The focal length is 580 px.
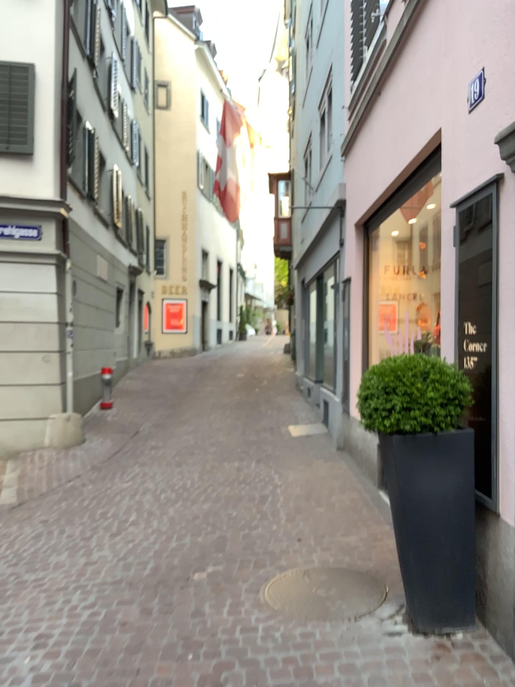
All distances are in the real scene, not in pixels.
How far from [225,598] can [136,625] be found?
53 centimetres

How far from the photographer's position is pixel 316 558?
152 inches

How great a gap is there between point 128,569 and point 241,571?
2.56 feet

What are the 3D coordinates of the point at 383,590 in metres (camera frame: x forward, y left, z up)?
(3.35, -0.74, -1.48)

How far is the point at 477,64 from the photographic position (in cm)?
292

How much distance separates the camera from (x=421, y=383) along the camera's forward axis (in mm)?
2779

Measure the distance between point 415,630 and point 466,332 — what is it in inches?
59.4

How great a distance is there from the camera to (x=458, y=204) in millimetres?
3055

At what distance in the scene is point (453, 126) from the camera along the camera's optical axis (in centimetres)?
323

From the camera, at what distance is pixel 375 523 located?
4527 mm

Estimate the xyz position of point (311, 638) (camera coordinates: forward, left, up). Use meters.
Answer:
(2.83, -0.27, -1.49)

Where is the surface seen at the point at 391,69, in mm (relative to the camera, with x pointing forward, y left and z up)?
(4680, -1100, 2165)

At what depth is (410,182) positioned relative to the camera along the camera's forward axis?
432cm

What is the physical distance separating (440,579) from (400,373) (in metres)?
1.00

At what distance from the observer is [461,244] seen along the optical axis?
3006 millimetres

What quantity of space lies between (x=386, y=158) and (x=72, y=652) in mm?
4091

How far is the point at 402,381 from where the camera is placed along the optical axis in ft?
9.23
